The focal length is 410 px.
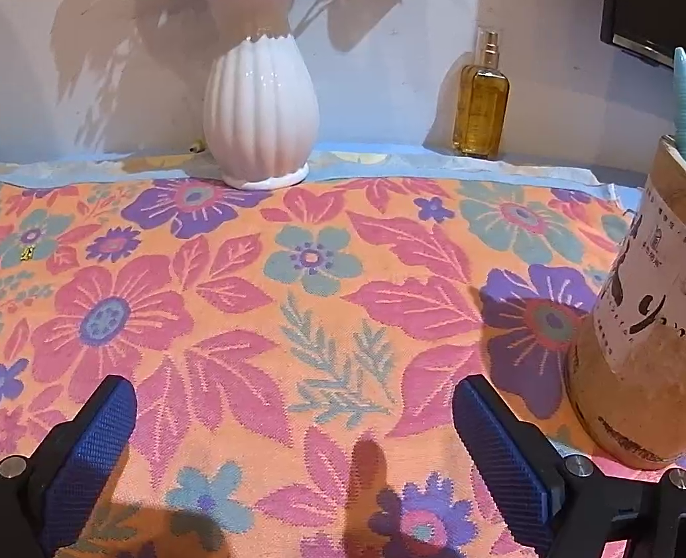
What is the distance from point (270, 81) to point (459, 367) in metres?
0.222

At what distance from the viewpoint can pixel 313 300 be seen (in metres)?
0.221

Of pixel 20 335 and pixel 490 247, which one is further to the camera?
pixel 490 247

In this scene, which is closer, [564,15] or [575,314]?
[575,314]

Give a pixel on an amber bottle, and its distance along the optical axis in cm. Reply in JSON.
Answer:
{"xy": [481, 107], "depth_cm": 36.9}

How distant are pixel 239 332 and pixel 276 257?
0.063 metres

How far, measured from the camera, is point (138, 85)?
357mm

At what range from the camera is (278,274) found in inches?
9.24

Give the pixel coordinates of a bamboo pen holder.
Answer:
(679, 326)

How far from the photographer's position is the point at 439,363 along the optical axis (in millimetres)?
190

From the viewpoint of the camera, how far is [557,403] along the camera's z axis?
0.565 ft

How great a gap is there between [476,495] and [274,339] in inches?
4.70

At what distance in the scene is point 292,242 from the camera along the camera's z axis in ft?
0.851

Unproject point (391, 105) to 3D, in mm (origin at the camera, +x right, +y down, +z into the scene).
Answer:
(54, -178, 395)

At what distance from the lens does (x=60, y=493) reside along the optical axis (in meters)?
0.058

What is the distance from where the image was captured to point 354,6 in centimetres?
32.8

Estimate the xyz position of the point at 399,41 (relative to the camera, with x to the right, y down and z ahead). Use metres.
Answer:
(0.062, -0.231, 0.352)

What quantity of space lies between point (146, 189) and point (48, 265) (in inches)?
4.32

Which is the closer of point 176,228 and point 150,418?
point 150,418
